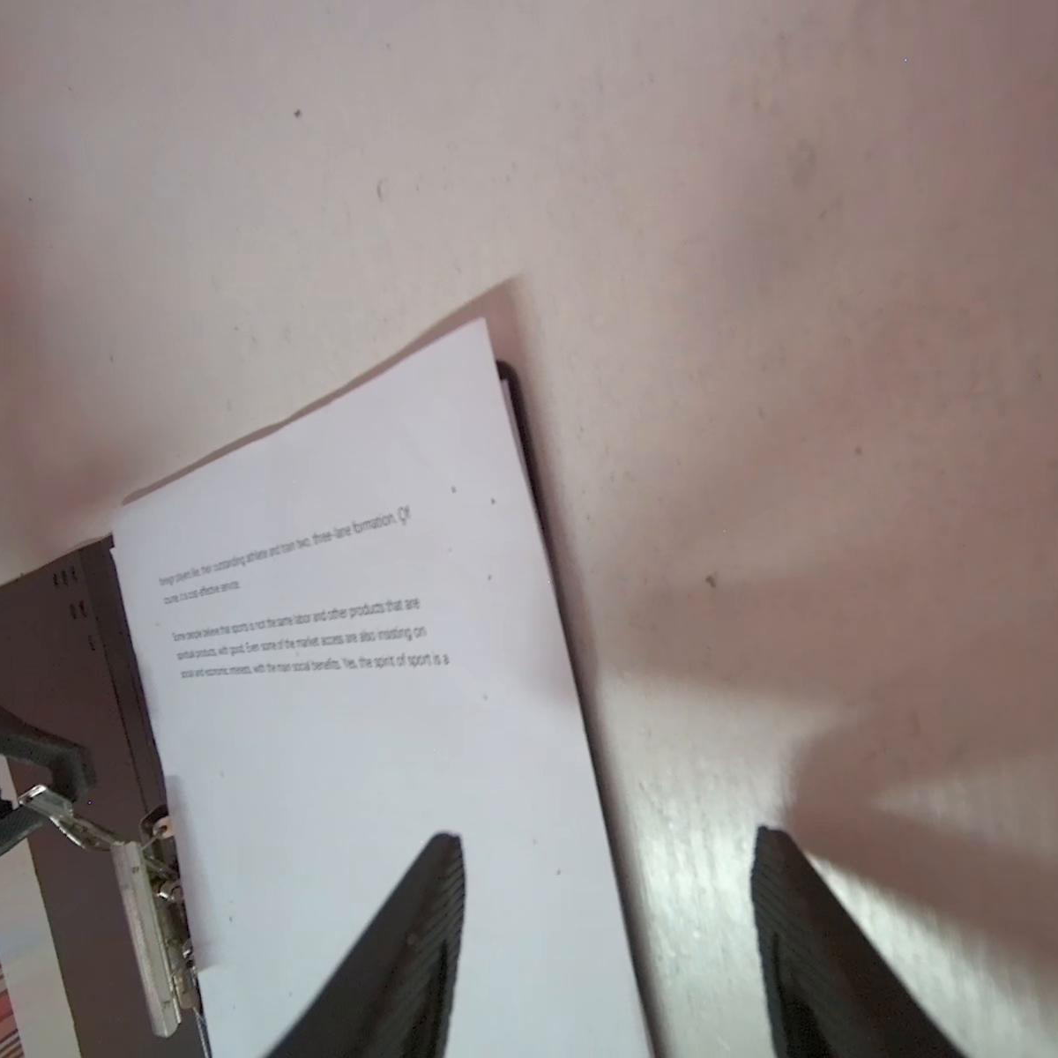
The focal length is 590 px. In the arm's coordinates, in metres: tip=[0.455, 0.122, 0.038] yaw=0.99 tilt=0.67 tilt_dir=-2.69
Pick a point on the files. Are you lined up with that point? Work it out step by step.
Files: at (371, 733)
Where the gripper would land, going straight down: (660, 794)
Gap right in the image ≈ -0.086 m
Gap up in the image ≈ -0.011 m (measured parallel to the ground, though from here the point appears above the landing spot)
Image right, in the arm's axes = (cos(yaw), sin(yaw)) = (cos(0.99), sin(0.99)) = (0.549, 0.836)
Image up, in the arm's axes = (-sin(yaw), cos(yaw)) = (-0.836, 0.549)
Move = gap right × image right + gap up × image up = -0.086 × (0.549, 0.836) + (-0.011) × (-0.836, 0.549) = (-0.038, -0.078) m
Target = tip + move = (0.455, 0.122) + (-0.038, -0.078) = (0.417, 0.044) m
Length of the move = √((-0.038)² + (-0.078)²) = 0.087 m
Lined up (within 0.02 m)? 0.087 ≥ 0.02, so no
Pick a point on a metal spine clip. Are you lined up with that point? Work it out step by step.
Metal spine clip: at (151, 907)
Where the gripper would land, going straight down: (660, 794)
Gap right in the image ≈ -0.210 m
Gap up in the image ≈ -0.105 m
Image right, in the arm's axes = (cos(yaw), sin(yaw)) = (cos(0.99), sin(0.99)) = (0.549, 0.836)
Image up, in the arm's axes = (-sin(yaw), cos(yaw)) = (-0.836, 0.549)
Move = gap right × image right + gap up × image up = -0.210 × (0.549, 0.836) + (-0.105) × (-0.836, 0.549) = (-0.028, -0.233) m
Target = tip + move = (0.455, 0.122) + (-0.028, -0.233) = (0.427, -0.111) m
Length of the move = √((-0.028)² + (-0.233)²) = 0.235 m
Lined up (within 0.02 m)? 0.235 ≥ 0.02, so no
